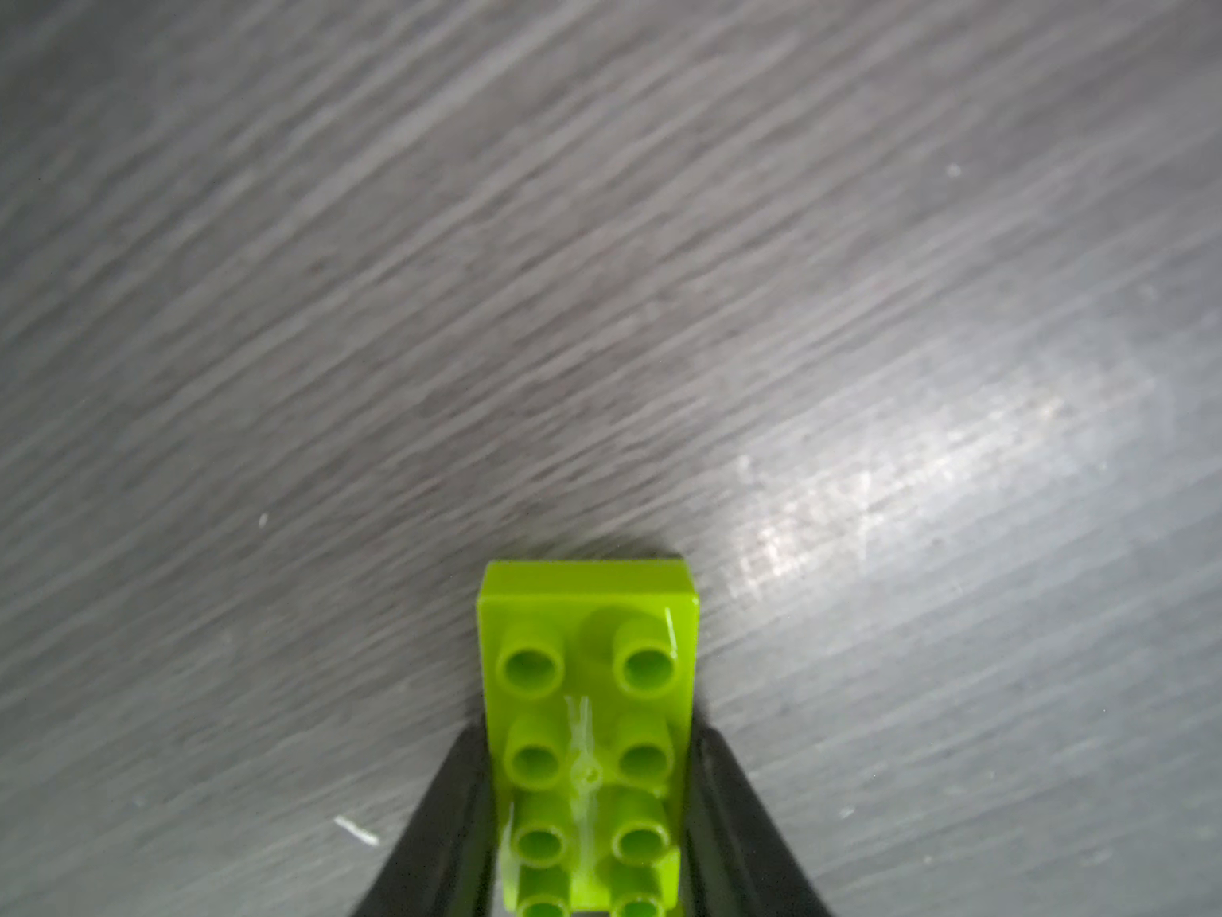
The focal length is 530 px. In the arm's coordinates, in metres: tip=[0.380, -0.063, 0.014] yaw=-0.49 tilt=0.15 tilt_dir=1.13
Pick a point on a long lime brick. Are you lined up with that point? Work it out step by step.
Long lime brick: at (590, 654)
Spot straight below the gripper: (579, 761)
Error right in the image ≈ 0.001 m
Error up in the image ≈ 0.029 m
Image right, in the arm's axes = (cos(yaw), sin(yaw)) = (cos(-0.49), sin(-0.49)) = (0.882, -0.471)
Image up, in the arm's axes = (-sin(yaw), cos(yaw)) = (0.471, 0.882)
Move = error right · image right + error up · image up = 0.001 · (0.882, -0.471) + 0.029 · (0.471, 0.882) = (0.015, 0.025) m
Goal = tip + move = (0.380, -0.063) + (0.015, 0.025) = (0.395, -0.038) m
Length of the move = √(0.015² + 0.025²) = 0.029 m
Lined up (within 0.02 m)? 0.029 ≥ 0.02, so no
